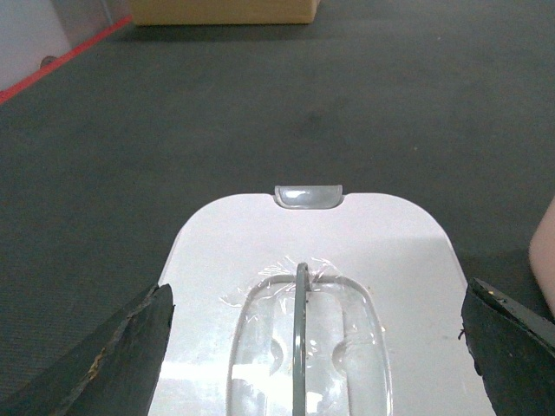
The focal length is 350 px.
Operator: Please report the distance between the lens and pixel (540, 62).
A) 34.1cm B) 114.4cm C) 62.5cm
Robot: C
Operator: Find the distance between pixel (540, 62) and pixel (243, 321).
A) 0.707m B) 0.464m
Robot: A
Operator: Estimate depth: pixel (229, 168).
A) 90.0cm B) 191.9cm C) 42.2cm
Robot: C
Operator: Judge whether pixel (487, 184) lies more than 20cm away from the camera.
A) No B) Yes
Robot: B
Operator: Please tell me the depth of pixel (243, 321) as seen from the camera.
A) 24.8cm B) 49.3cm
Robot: A
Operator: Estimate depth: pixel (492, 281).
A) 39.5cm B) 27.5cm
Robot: B
